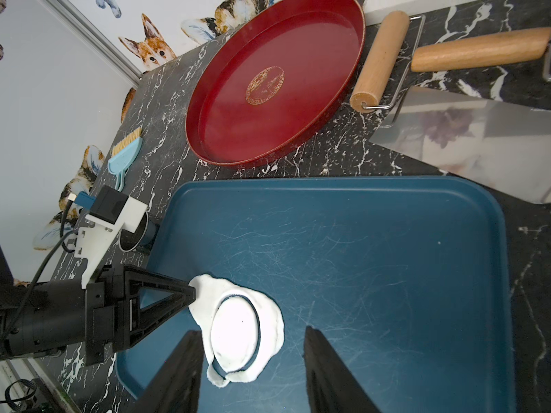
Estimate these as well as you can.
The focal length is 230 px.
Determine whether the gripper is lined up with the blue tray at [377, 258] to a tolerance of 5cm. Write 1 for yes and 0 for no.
0

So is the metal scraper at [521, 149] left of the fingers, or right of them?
For the metal scraper at [521, 149], it's right.

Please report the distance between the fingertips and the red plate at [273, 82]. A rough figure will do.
37cm, roughly.

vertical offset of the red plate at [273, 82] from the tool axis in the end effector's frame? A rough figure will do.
It's 9cm up.

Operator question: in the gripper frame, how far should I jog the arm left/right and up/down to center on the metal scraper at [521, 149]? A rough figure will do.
It's 21cm to the right and 5cm up.

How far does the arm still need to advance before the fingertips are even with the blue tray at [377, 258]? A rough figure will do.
Something like 10cm.

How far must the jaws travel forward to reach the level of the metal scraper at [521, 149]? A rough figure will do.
Something like 12cm.

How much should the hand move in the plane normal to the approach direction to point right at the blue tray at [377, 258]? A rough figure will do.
It's 11cm to the right and 4cm down.

